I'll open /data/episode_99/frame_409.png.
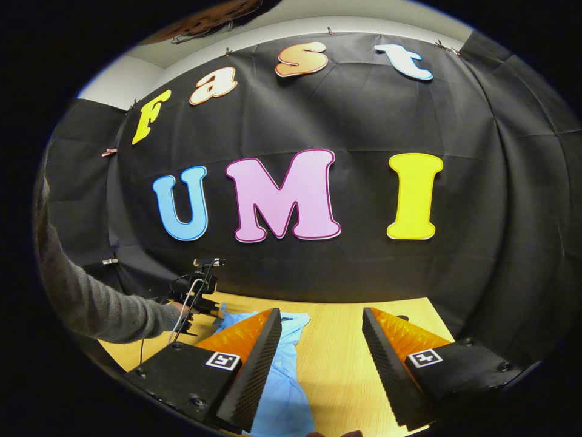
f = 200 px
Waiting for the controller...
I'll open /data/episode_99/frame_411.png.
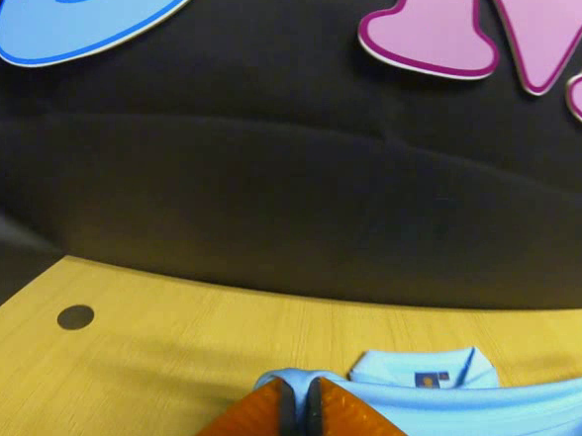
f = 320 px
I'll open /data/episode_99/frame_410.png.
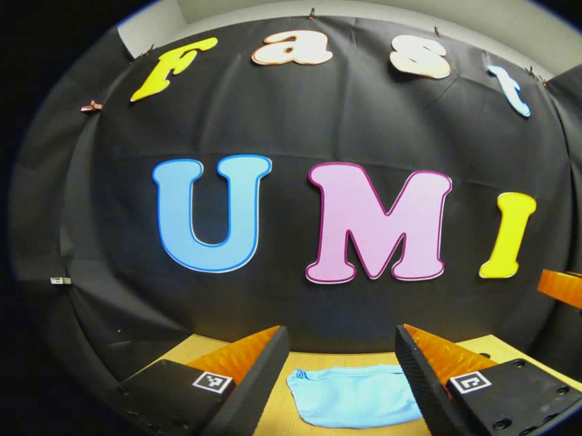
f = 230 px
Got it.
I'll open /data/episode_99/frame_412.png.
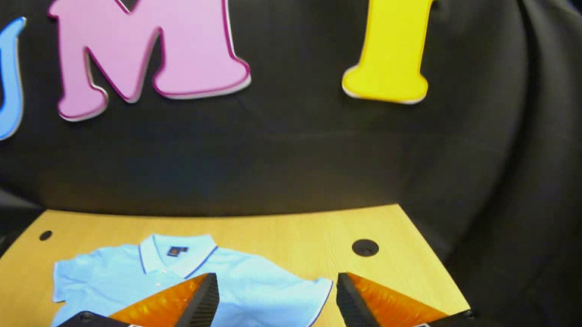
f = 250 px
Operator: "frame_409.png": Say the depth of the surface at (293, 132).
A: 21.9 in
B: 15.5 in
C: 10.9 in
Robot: A
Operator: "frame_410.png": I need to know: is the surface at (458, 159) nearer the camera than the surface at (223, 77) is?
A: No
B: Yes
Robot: B
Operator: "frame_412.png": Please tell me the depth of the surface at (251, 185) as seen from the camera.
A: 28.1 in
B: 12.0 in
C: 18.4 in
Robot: C
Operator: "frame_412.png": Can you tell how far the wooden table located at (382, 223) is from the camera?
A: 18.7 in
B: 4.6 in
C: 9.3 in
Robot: A
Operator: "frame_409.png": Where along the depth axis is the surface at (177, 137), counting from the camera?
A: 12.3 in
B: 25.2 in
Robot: B
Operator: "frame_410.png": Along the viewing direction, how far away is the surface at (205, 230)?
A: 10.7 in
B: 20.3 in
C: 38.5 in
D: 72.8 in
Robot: B
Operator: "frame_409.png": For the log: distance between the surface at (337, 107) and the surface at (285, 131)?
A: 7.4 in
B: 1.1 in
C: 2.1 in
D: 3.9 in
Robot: A
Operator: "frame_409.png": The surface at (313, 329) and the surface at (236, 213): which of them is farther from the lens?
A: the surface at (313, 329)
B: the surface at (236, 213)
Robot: B
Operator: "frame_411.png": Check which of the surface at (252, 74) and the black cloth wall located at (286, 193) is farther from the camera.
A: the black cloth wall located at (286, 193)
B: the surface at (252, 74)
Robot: A
